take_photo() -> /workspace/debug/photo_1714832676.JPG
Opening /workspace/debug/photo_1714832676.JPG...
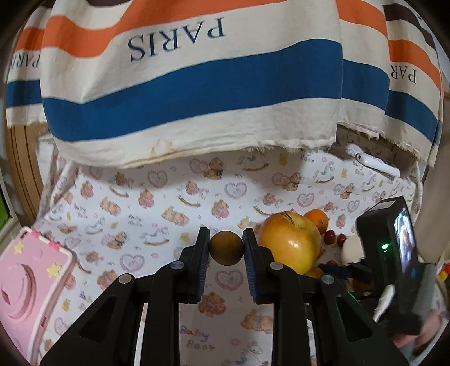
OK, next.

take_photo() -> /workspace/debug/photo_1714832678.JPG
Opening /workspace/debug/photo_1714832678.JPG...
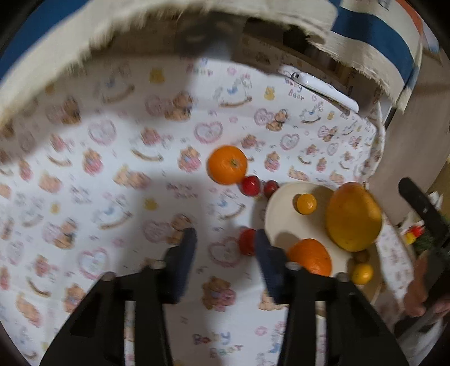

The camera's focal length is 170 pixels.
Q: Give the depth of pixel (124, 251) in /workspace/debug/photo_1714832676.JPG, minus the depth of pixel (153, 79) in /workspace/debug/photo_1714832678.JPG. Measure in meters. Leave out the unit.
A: 0.070
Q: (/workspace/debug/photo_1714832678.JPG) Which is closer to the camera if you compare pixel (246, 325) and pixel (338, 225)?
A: pixel (246, 325)
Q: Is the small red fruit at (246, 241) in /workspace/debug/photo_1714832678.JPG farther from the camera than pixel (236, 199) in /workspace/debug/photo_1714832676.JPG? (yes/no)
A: no
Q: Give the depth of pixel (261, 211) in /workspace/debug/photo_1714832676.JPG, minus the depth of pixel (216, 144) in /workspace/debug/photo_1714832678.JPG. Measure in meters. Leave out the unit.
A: 0.078
